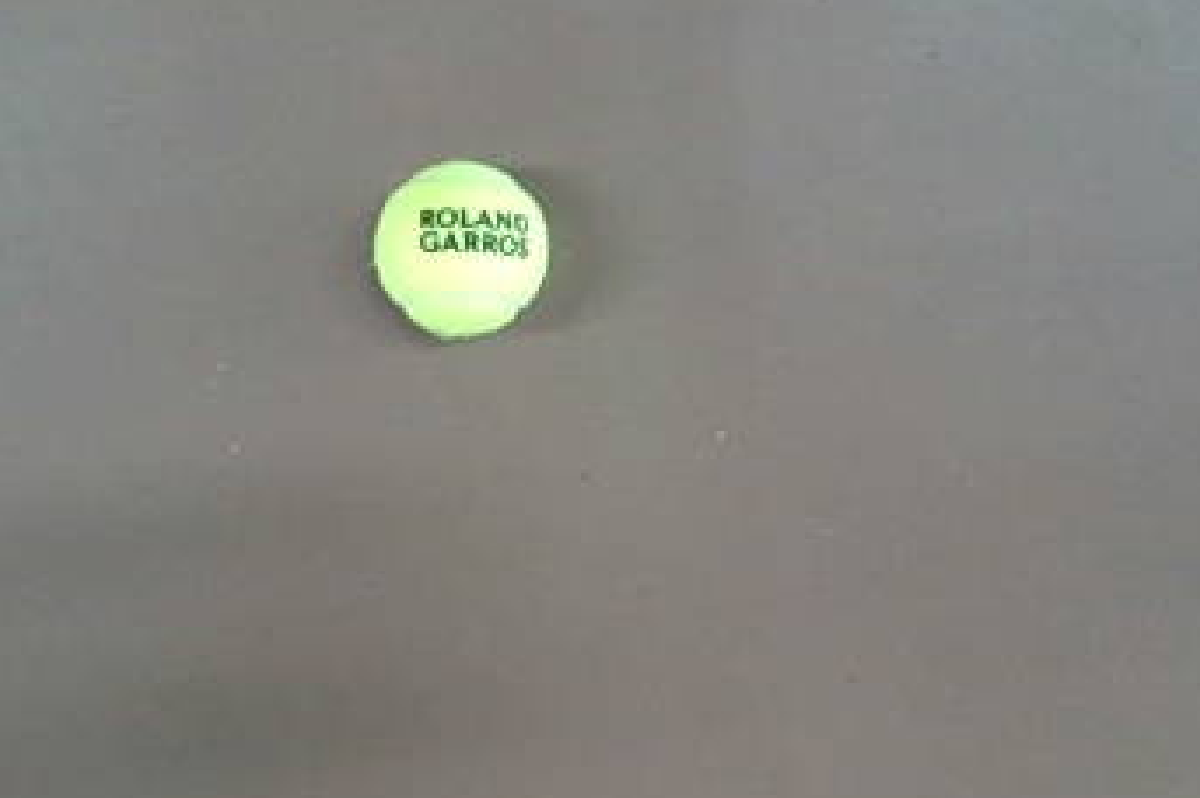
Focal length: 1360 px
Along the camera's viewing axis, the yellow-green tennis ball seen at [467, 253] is 0.514 meters out.
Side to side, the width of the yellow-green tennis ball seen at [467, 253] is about 0.069 meters.
